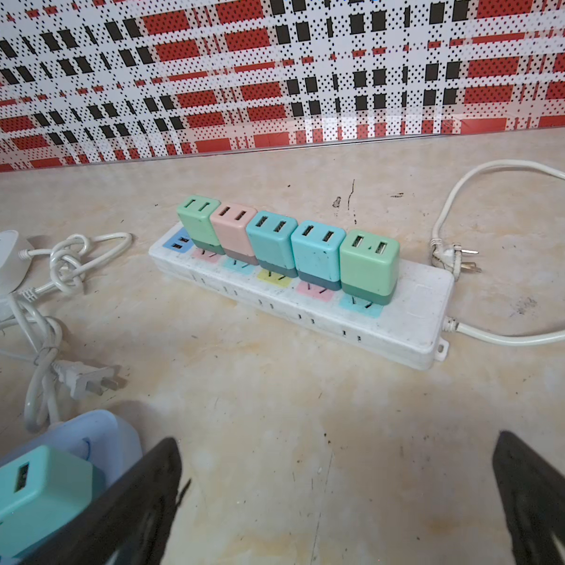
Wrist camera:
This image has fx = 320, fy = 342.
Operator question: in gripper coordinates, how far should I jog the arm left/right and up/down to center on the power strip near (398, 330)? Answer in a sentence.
In the tool frame, pointing the fingers straight at the power strip near (398, 330) calls for a shift of 0.048 m to the right and 0.048 m down.
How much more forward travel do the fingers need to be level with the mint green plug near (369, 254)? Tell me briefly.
Close to 0.144 m.
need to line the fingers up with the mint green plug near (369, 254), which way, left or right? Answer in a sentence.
I'd say right.
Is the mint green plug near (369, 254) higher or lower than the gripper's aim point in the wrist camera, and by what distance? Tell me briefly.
0.003 m up in the tool frame.
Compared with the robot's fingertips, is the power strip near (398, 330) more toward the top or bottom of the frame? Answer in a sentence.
The power strip near (398, 330) is closer to the top edge than the robot's fingertips.
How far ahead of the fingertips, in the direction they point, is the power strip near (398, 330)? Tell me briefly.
Around 0.130 m to go.
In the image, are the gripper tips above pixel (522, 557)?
Yes.
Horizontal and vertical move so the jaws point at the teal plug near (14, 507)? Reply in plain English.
Needs 0.144 m to the left and 0.063 m down to point at the teal plug near (14, 507).
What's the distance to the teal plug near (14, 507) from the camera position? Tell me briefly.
0.143 m.
